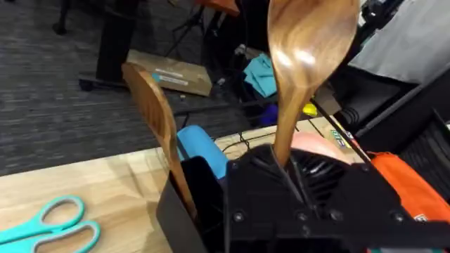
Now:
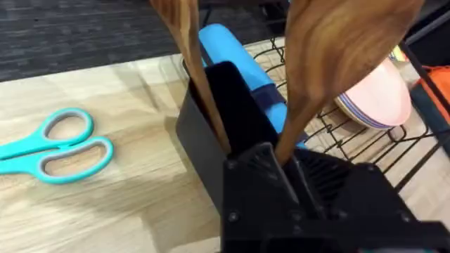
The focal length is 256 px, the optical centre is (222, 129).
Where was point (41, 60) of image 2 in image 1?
[28, 146]
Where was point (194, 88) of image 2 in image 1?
[173, 179]
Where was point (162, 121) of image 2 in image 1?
[144, 205]
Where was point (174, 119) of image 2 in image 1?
[155, 204]
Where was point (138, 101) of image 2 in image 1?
[125, 188]
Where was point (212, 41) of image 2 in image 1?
[189, 140]
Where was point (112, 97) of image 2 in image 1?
[103, 185]
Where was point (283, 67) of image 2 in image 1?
hidden
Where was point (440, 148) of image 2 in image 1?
hidden
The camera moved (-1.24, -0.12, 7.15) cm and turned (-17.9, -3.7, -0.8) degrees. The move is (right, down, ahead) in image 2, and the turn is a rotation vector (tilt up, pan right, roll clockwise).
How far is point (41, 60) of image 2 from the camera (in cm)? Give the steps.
Same point in image 1: (28, 146)
Lens distortion: small
Without the rotation = (28, 146) rotated by (17.9, 3.7, 0.8) degrees = (48, 63)
Parallax in x = 48 - 41 = 7 px, too small to triangulate
Depth ≈ 119.4 cm
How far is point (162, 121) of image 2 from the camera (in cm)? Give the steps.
Same point in image 1: (144, 205)
Lens distortion: small
Without the rotation = (144, 205) rotated by (17.9, 3.7, 0.8) degrees = (164, 121)
Parallax in x = 164 - 162 = 2 px, too small to triangulate
Depth ≈ 31.9 cm
